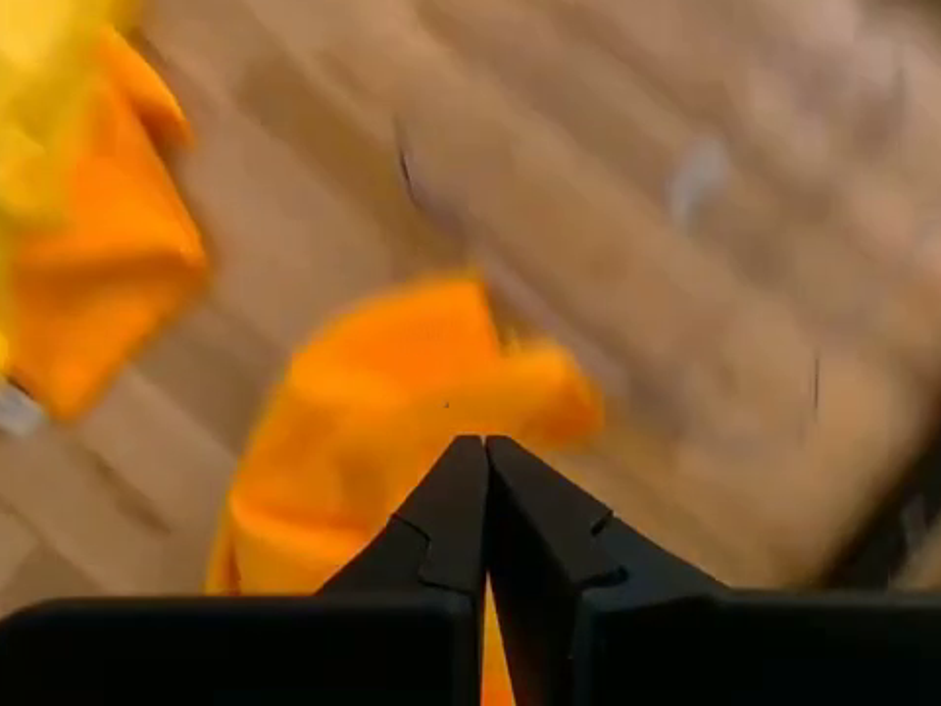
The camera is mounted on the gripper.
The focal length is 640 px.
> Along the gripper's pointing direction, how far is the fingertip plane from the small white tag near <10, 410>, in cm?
Approx. 18 cm
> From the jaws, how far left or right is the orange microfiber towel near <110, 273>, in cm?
Left: 16 cm
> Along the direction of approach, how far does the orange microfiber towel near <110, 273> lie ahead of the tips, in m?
Approx. 0.20 m
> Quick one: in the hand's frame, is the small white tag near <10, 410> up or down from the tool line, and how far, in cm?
Down: 8 cm
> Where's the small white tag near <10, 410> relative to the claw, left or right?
Left
